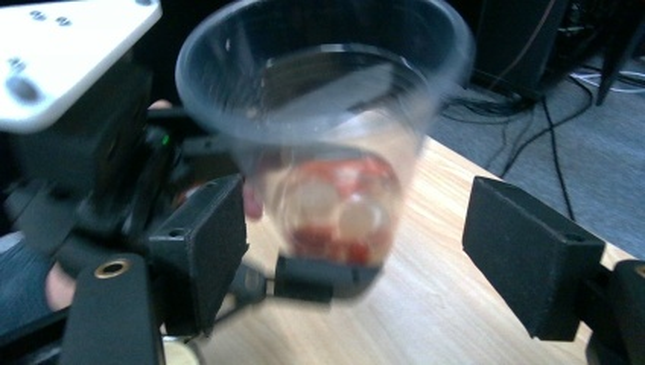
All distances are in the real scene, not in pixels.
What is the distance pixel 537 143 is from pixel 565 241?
1505mm

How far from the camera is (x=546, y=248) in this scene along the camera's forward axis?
6.9cm

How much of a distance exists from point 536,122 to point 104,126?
5.414 feet

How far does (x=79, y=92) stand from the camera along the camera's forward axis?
0.083 meters

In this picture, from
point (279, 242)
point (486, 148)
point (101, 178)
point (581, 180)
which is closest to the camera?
point (101, 178)

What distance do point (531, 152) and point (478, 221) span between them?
56.34 inches

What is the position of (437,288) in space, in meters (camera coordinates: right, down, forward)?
(0.123, 0.113, 0.353)

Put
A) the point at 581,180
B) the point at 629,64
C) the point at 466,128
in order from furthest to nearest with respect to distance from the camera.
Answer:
the point at 629,64
the point at 466,128
the point at 581,180

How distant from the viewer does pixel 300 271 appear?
11.5cm

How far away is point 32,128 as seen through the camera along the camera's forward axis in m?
0.076

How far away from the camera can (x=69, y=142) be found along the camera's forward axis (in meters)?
0.094

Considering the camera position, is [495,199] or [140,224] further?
[140,224]

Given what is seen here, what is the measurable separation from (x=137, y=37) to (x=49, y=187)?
0.202 ft

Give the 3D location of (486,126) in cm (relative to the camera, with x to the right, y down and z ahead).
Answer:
(71.0, -23.9, 142.6)

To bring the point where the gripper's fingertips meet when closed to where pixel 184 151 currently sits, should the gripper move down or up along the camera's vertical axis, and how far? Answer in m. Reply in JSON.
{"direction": "up", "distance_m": 0.020}

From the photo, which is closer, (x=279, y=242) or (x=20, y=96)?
(x=20, y=96)

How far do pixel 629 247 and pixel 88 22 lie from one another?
133.9cm

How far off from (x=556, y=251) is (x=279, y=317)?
1.084 ft

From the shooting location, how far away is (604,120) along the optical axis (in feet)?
4.432

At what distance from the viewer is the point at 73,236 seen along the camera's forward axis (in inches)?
4.37

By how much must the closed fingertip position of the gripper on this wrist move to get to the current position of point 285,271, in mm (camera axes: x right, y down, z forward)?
(-21, 24, 1)

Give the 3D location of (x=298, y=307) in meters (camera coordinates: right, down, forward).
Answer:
(-0.025, 0.137, 0.359)

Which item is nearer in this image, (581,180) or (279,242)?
(279,242)

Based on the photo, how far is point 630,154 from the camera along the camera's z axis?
1213 millimetres

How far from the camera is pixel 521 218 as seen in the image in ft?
0.252

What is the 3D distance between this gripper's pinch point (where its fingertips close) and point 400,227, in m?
0.316

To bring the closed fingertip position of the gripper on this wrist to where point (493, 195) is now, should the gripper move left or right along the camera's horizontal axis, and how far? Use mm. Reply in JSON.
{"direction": "right", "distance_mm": 36}
